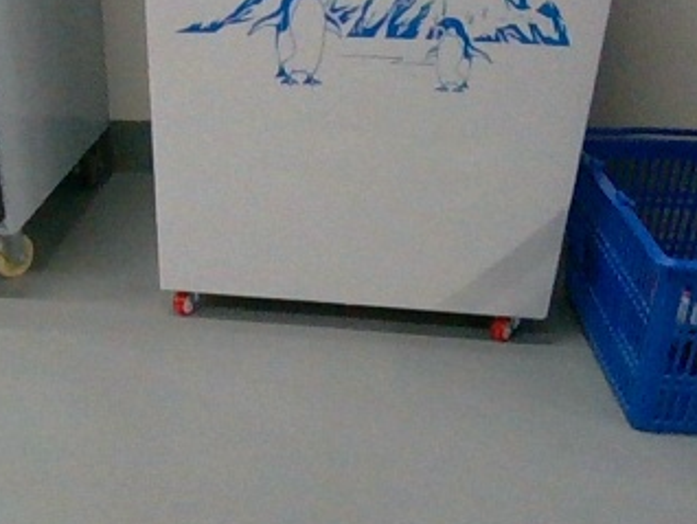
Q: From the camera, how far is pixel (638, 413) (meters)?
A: ~1.008 m
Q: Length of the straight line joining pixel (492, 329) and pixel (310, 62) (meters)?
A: ~0.429 m
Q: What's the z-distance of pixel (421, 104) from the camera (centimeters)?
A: ~105.0 cm
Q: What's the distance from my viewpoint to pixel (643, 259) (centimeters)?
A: ~99.2 cm
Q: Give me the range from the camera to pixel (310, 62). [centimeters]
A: ~103.2 cm
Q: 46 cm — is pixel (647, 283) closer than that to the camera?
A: nope
